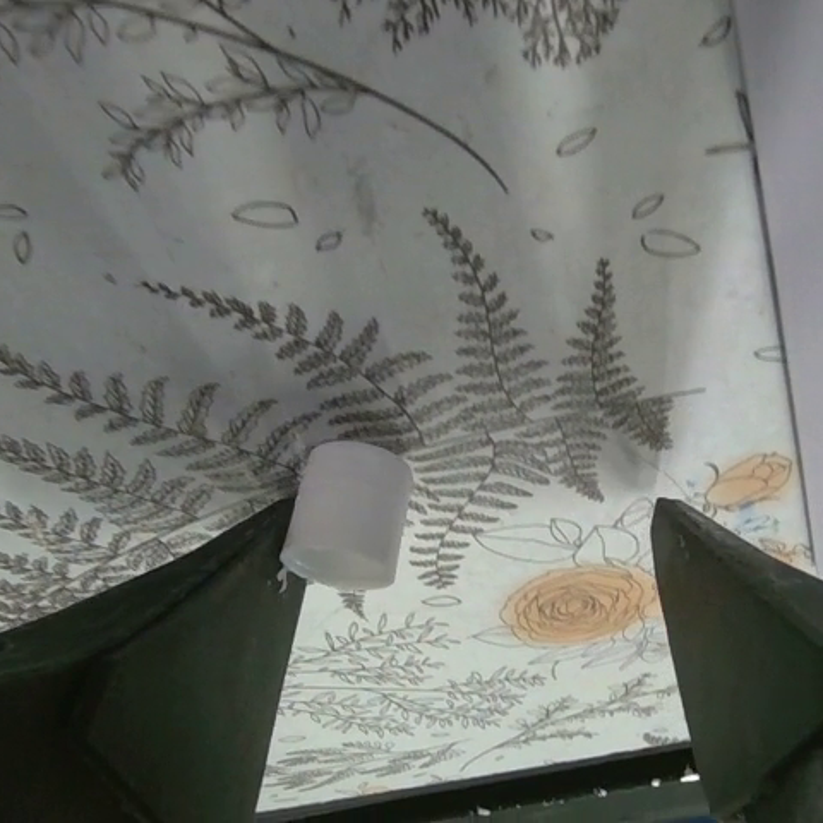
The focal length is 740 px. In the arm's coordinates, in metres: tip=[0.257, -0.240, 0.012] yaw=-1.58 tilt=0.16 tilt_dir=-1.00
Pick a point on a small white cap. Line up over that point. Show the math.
Small white cap: pixel (348, 515)
Going straight down, the gripper lands at: (473, 495)
Gap right in the image ≈ -0.024 m
Gap up in the image ≈ 0.016 m, ignoring height (the point only appears below the landing spot because of the viewpoint)
Image right, in the arm's axes = (cos(yaw), sin(yaw)) = (cos(-1.58), sin(-1.58)) = (-0.009, -1.000)
Image up, in the arm's axes = (-sin(yaw), cos(yaw)) = (1.000, -0.009)
Move = gap right · image right + gap up · image up = -0.024 · (-0.009, -1.000) + 0.016 · (1.000, -0.009) = (0.016, 0.024) m
Goal = tip + move = (0.257, -0.240) + (0.016, 0.024) = (0.273, -0.216) m
Length of the move = √(0.016² + 0.024²) = 0.029 m
Lined up before the move (within 0.02 m)? 0.029 ≥ 0.02, so no
